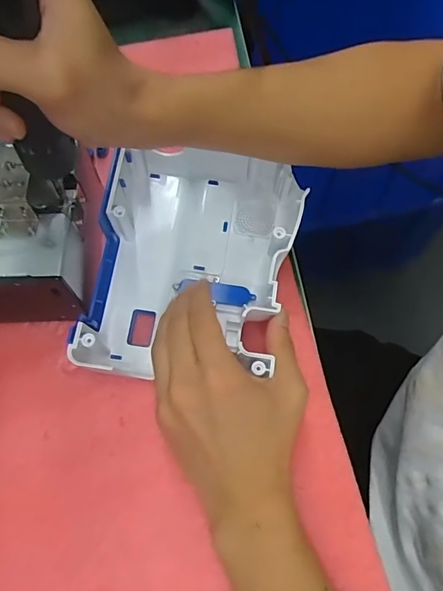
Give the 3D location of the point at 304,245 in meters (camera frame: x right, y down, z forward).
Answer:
(0.226, -0.136, 1.187)

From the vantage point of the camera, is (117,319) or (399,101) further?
(117,319)

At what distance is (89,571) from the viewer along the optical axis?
27.3 centimetres

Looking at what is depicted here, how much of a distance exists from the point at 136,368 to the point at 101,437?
0.176 feet

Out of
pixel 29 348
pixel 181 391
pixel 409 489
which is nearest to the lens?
pixel 181 391

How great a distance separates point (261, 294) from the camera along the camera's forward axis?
325 mm

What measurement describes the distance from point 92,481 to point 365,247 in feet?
3.359

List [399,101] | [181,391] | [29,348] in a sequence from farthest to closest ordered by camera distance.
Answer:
1. [29,348]
2. [399,101]
3. [181,391]

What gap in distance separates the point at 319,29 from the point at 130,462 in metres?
0.896

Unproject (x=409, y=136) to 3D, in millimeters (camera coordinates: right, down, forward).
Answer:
(130, -109, 300)

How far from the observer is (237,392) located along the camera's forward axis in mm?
253

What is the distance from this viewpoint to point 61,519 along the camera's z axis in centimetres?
28.8

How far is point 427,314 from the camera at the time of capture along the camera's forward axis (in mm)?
1216

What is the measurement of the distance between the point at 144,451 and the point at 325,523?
130 mm

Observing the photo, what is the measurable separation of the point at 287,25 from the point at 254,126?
0.735 metres

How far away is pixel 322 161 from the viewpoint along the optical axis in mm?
310

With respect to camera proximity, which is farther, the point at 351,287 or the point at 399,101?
the point at 351,287

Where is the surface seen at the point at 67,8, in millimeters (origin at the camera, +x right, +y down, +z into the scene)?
(-63, -119, 180)

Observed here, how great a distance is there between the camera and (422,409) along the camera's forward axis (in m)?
0.343

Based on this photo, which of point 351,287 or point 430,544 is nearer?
point 430,544

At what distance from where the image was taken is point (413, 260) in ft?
3.827

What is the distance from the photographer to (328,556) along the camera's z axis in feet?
0.906

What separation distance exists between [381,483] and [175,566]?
0.243 meters
